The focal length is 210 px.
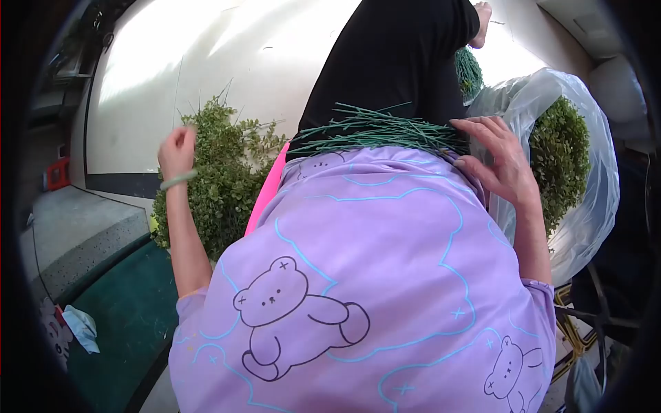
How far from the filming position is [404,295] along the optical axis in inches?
5.40

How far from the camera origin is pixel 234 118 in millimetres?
687

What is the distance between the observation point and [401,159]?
0.804 ft

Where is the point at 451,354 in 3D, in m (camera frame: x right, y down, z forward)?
(0.077, 0.107, 0.104)

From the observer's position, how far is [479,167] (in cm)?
22.6

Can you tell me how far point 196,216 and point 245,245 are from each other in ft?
2.218

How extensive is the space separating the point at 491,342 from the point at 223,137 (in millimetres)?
840

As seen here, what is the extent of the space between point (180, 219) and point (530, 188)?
496 millimetres

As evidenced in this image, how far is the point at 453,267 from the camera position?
147 millimetres

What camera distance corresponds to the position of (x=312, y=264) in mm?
148

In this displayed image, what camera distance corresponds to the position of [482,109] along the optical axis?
1.422ft

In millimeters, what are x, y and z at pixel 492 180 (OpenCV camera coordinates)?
(188, -26, 214)

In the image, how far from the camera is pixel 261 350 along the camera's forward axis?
10.8cm

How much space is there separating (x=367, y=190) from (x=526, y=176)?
8.14 inches

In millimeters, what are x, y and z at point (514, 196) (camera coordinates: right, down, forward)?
(213, -6, 197)

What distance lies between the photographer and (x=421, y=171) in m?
0.236

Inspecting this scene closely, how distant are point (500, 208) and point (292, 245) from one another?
0.458 metres
